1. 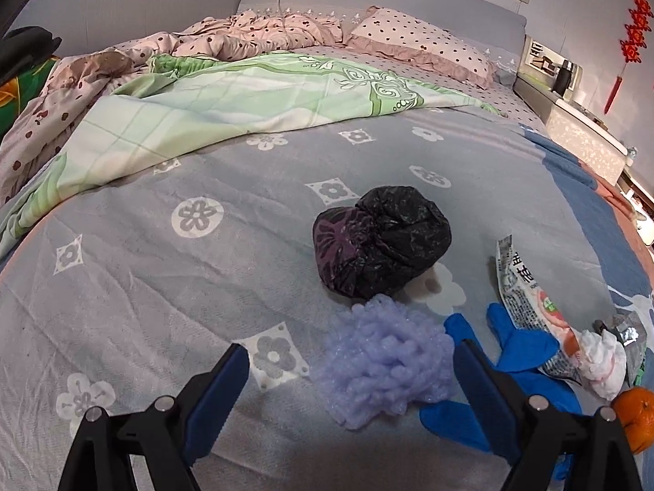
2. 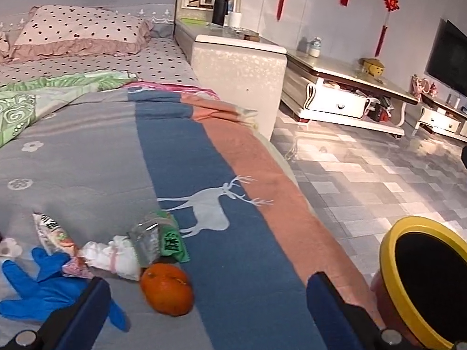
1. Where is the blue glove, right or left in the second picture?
left
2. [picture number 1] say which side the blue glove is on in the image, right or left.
right
